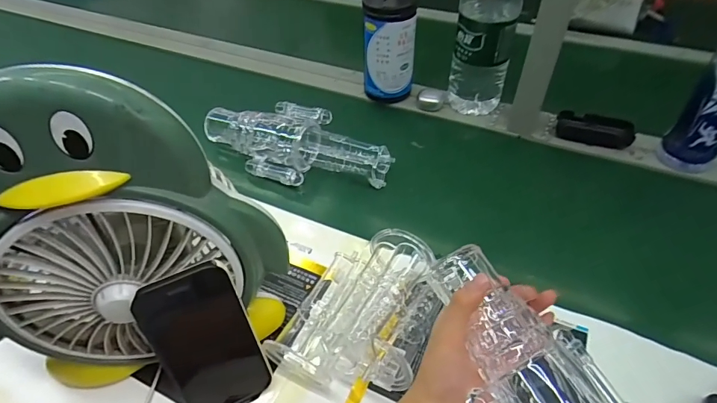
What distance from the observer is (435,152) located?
797 millimetres

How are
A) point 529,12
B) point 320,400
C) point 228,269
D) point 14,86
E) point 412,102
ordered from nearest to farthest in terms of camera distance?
point 14,86 → point 228,269 → point 320,400 → point 529,12 → point 412,102

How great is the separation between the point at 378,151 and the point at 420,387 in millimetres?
342

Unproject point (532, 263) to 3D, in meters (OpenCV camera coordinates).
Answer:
(0.384, 0.136, 0.917)

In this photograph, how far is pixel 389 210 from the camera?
89.1cm

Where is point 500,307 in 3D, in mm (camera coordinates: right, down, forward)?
(113, 84, 330)

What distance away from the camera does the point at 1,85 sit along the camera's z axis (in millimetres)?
244

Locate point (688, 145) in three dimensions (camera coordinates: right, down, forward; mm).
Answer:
(469, -80, 592)

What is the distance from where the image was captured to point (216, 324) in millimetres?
441

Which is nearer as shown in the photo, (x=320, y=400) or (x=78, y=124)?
(x=78, y=124)

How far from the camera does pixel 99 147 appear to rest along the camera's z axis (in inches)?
10.83

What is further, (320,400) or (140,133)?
(320,400)

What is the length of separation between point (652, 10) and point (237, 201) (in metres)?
1.158

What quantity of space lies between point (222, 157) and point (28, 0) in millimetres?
868

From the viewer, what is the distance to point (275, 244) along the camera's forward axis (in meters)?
0.391

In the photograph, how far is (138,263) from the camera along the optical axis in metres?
0.375

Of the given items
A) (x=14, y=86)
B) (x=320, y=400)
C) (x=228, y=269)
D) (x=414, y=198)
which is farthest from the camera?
(x=414, y=198)

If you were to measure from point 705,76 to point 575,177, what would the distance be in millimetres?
207

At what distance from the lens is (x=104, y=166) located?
0.924 feet

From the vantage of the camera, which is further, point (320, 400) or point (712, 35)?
point (712, 35)

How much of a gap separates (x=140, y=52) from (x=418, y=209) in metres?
0.749

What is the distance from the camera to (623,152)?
0.654 meters

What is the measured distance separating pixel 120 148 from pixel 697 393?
519mm
